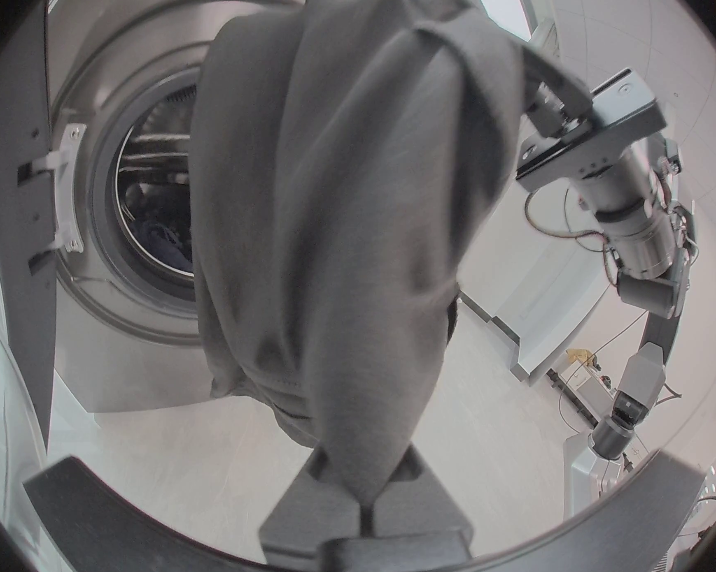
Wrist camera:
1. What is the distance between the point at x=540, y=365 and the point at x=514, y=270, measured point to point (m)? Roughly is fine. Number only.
1.0
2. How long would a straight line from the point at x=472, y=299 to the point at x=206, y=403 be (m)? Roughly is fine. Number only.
2.5
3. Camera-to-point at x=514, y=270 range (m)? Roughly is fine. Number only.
2.0
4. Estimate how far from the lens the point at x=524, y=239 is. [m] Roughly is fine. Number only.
1.9
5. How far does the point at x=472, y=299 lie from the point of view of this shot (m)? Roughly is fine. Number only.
2.3
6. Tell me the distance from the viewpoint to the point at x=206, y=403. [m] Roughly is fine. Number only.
0.4
